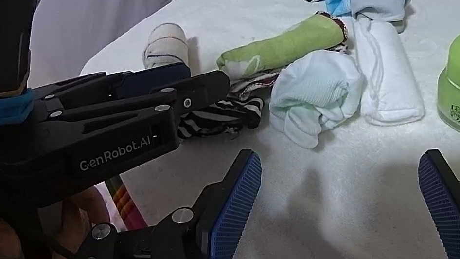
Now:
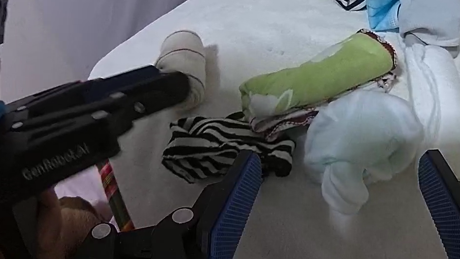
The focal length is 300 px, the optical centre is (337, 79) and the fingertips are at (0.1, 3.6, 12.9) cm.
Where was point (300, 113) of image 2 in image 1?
[267, 76]
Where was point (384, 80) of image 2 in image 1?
[337, 50]
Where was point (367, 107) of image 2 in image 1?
[318, 61]
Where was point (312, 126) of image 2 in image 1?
[276, 83]
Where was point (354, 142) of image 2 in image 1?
[308, 89]
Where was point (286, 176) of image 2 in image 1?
[256, 127]
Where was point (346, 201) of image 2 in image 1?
[305, 133]
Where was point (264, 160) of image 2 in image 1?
[239, 116]
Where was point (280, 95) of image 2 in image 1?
[250, 60]
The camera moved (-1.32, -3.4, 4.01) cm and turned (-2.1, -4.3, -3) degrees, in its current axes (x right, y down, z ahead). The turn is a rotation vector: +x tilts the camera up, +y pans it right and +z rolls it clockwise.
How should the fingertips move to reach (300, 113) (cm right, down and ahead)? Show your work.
Same point in image 1: (267, 76)
Lens distortion: small
With the camera's turn undone = (267, 76) rotated by (2.1, 4.3, 3) degrees = (291, 62)
Parallax in y = 62 - 113 = -51 px
Pixels from centre = 62 - 79 = -17 px
Depth = (focal length * move down - pixels from centre * move ahead) / parallax = (300 * (-3.4) - (-17) * 4.01) / (-51) = (-1020 - (-68.17)) / (-51) = -951.83 / (-51) = 18.7 cm
Right of the camera = (x - centre x) * depth / focal length = (300 - 337) * 18.7 / 300 = -2.3 cm
Down from the camera = (y - centre y) * depth / focal length = (113 - 79) * 18.7 / 300 = 2.1 cm
Offset = (right, down, depth) - fingertips = (-2.3, 2.1, 18.7) - (0.1, 3.6, 12.9) = (-2.4, -1.5, 5.8) cm
Between the fingers? no
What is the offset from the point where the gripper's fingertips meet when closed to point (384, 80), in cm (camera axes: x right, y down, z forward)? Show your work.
Same point in image 1: (337, 50)
Lens distortion: small
With the camera's turn undone = (337, 50) rotated by (2.1, 4.3, 3) degrees = (361, 39)
Parallax in y = 39 - 80 = -41 px
Pixels from centre = 39 - 79 = -40 px
Depth = (focal length * move down - pixels from centre * move ahead) / parallax = (300 * (-3.4) - (-40) * 4.01) / (-41) = (-1020 - (-160.4)) / (-41) = -859.6 / (-41) = 21.0 cm
Right of the camera = (x - centre x) * depth / focal length = (384 - 337) * 21.0 / 300 = 3.3 cm
Down from the camera = (y - centre y) * depth / focal length = (80 - 79) * 21.0 / 300 = 0.1 cm
Offset = (right, down, depth) - fingertips = (3.3, 0.1, 21.0) - (0.1, 3.6, 12.9) = (3.2, -3.5, 8.1) cm
Between the fingers? no
